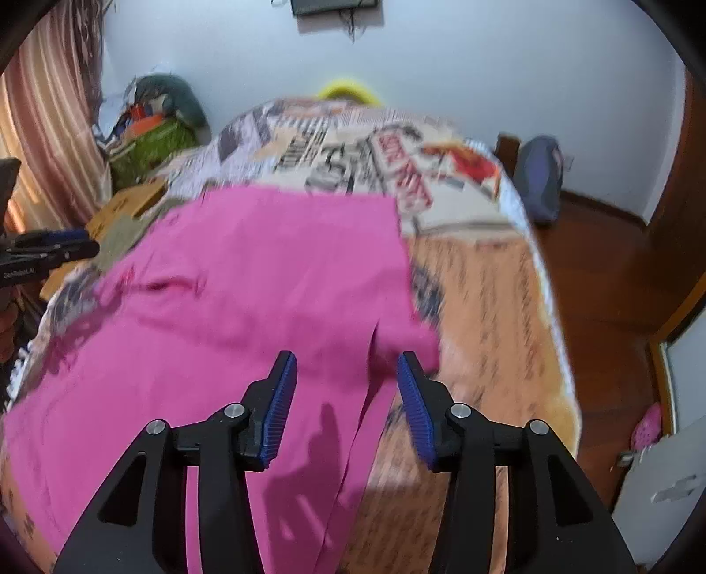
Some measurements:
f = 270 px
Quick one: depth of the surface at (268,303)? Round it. 19 cm.
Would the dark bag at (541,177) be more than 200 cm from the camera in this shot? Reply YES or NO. NO.
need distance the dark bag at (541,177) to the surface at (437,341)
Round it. 127 cm.
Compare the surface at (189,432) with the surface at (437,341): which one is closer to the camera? The surface at (189,432).
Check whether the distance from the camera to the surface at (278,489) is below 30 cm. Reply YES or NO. YES.
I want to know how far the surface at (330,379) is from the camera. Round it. 17 cm.
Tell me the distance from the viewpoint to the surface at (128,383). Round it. 14 cm.
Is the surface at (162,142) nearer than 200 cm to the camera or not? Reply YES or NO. YES.
